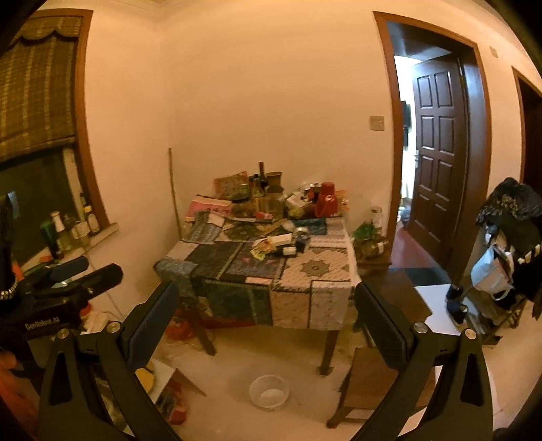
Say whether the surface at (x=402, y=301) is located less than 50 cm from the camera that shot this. No.
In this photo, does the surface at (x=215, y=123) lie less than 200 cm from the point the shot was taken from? Yes.
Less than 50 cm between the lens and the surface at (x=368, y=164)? No.
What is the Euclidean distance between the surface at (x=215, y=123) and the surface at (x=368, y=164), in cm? 95.1 cm.
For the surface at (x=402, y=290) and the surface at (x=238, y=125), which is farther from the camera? The surface at (x=238, y=125).
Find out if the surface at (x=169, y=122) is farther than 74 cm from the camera Yes.
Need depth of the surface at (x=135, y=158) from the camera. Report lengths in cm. 105.5 cm.
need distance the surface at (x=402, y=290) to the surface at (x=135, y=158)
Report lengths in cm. 163.9 cm.
